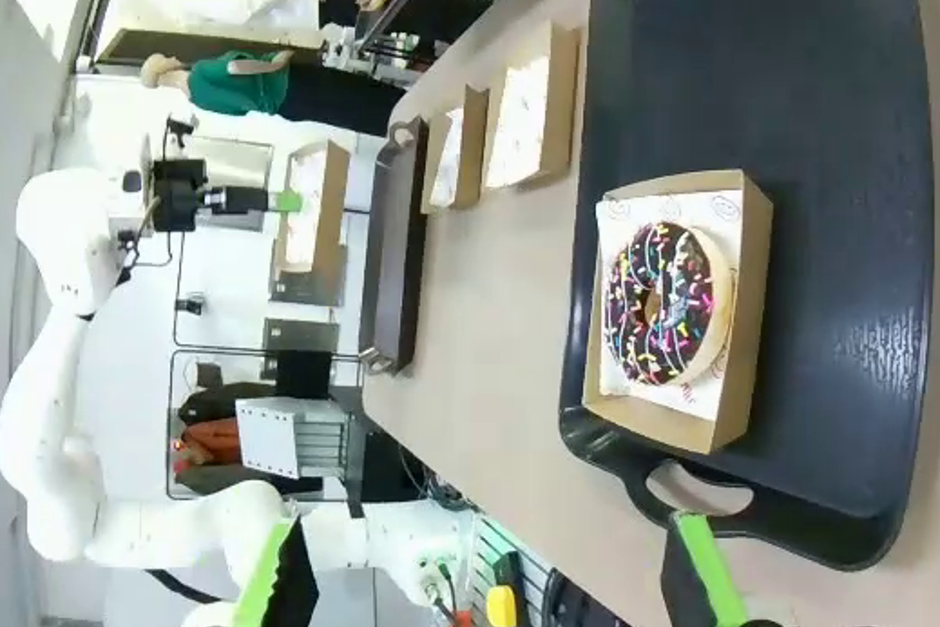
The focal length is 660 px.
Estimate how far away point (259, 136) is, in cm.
401.3
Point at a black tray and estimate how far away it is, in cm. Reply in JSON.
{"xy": [754, 40], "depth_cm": 33.3}
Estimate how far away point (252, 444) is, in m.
2.169
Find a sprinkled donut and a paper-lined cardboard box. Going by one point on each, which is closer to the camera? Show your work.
Sprinkled donut: at (671, 281), depth ≈ 34.5 cm
Paper-lined cardboard box: at (448, 189), depth ≈ 80.1 cm
Compare the depths: 34.5 < 80.1
Closer to the camera: sprinkled donut
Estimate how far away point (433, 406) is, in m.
0.839
